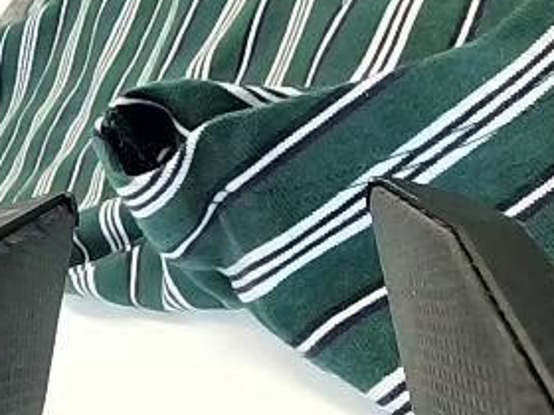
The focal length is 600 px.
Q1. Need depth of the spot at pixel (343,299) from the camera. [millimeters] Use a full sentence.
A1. The range from the camera to the spot at pixel (343,299) is 148mm.

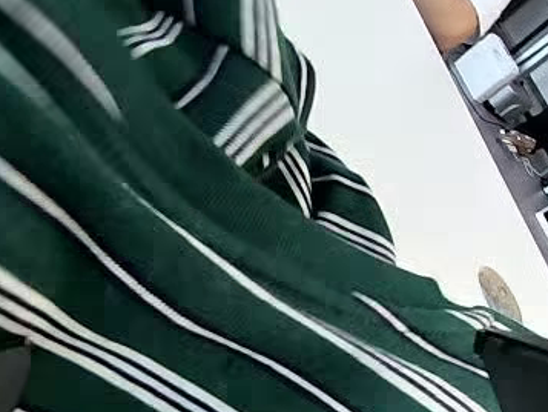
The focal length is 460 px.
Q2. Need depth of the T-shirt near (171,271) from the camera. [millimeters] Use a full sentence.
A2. The range from the camera to the T-shirt near (171,271) is 113mm.

